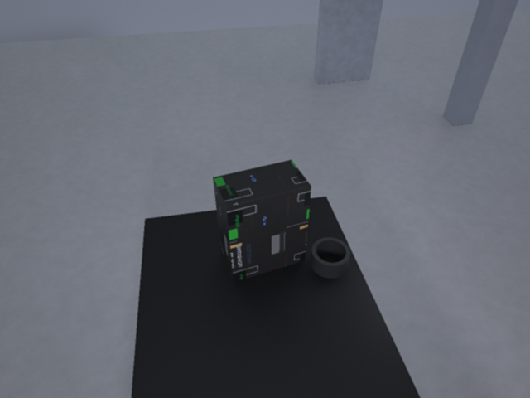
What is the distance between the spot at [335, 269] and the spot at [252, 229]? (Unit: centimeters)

24.3

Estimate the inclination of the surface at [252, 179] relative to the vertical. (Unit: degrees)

90

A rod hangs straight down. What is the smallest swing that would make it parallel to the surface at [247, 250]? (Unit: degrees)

0

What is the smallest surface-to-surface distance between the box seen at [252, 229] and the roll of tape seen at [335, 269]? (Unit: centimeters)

1.5

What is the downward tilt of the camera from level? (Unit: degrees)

40

